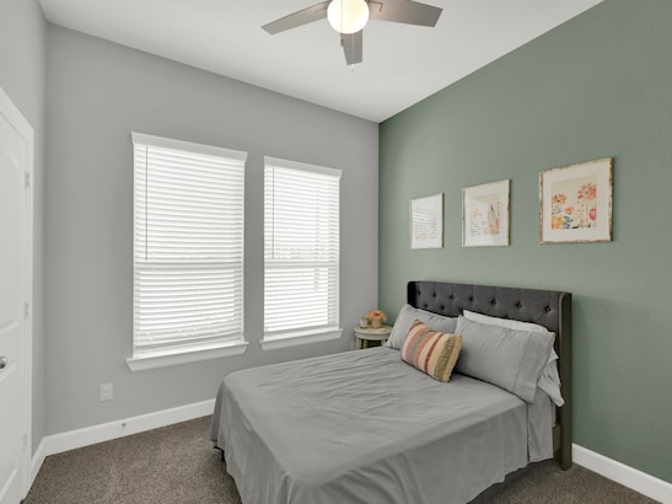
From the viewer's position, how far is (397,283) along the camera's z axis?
3.92m

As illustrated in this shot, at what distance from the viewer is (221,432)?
88.7 inches

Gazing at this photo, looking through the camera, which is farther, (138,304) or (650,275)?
(138,304)

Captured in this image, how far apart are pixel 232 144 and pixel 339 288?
1.83 m

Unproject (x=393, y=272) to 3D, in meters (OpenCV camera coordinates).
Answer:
(0.67, 0.23, 3.97)

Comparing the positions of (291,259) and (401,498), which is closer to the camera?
(401,498)

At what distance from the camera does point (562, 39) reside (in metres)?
2.44

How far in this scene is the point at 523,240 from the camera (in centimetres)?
267

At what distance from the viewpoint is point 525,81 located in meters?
2.67

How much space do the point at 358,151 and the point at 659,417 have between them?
335 cm

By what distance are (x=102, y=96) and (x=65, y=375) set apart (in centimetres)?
208

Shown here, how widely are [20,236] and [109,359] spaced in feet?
3.77

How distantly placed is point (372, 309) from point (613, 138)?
8.98 feet

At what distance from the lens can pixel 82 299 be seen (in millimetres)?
2586

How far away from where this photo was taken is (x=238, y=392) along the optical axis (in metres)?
2.14

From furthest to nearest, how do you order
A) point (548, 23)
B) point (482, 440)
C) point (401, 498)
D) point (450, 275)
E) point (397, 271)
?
point (397, 271), point (450, 275), point (548, 23), point (482, 440), point (401, 498)

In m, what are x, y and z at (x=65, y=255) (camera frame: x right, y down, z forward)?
(-1.95, 0.02, 2.53)

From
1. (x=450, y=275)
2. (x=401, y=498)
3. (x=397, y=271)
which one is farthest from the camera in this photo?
(x=397, y=271)

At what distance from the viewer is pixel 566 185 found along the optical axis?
2391mm

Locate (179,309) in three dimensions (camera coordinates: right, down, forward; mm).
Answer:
(-1315, 484, 2938)

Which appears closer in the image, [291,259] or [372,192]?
[291,259]

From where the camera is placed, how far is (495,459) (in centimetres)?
183

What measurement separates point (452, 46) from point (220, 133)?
2.05 metres
